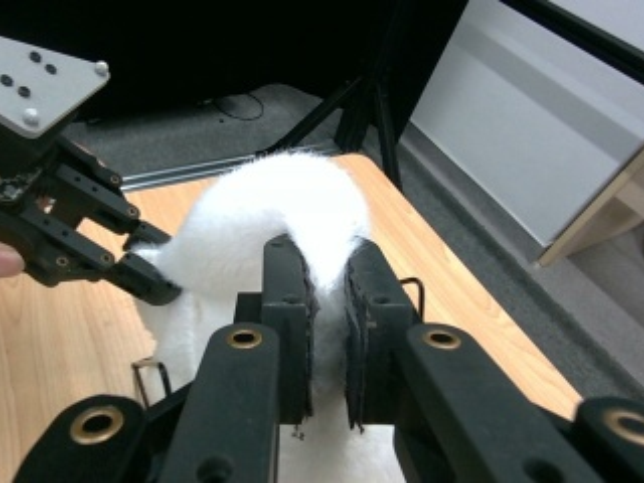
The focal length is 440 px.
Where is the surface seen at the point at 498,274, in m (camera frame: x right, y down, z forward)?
(0.561, 0.107, 1.462)

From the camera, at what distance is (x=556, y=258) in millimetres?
1518

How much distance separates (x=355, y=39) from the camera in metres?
1.722

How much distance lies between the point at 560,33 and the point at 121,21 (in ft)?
3.725

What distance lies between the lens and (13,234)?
184mm

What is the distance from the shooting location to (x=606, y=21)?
3.768 ft

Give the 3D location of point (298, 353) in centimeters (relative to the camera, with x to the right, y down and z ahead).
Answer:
(-0.4, 2.0, 8.0)

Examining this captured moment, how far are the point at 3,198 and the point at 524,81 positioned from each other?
58.91 inches

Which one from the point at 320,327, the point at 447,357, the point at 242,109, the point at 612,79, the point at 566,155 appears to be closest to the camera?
the point at 447,357

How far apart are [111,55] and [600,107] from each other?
1406 mm

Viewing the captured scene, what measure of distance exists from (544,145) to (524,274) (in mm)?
405

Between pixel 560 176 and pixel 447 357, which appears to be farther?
pixel 560 176

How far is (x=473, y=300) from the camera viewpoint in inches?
20.02

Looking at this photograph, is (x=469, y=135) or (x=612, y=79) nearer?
(x=612, y=79)

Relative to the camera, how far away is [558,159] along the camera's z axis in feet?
4.474

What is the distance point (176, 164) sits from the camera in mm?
1468

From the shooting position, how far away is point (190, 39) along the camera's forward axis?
1.384 m

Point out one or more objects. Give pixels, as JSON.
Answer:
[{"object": "fabric", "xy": [298, 216]}]
